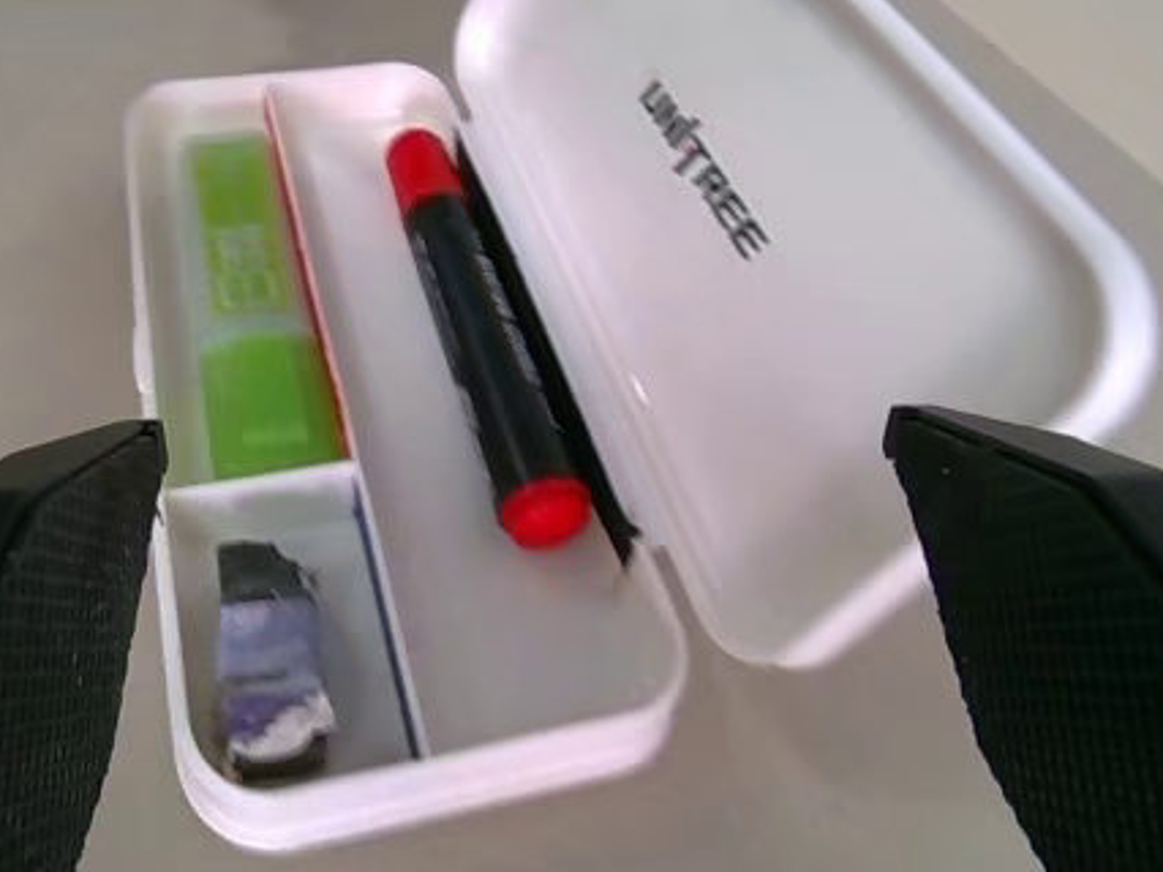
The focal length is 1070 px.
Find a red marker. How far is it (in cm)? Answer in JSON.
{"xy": [543, 500], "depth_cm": 20.2}
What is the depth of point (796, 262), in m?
0.187
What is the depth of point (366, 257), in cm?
28.1
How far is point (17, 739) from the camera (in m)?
0.067
